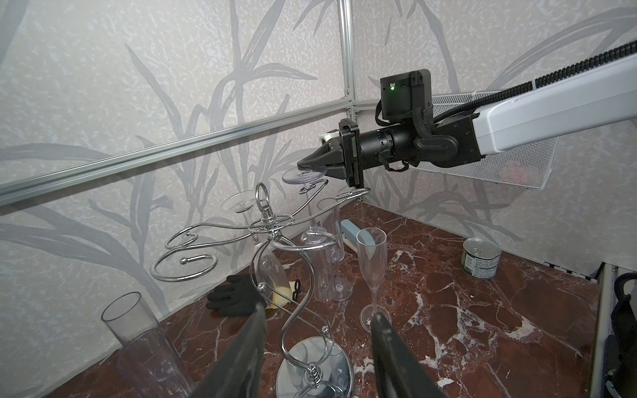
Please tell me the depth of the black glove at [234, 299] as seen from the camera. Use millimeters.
576
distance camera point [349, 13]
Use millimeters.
766
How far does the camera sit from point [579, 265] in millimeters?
559
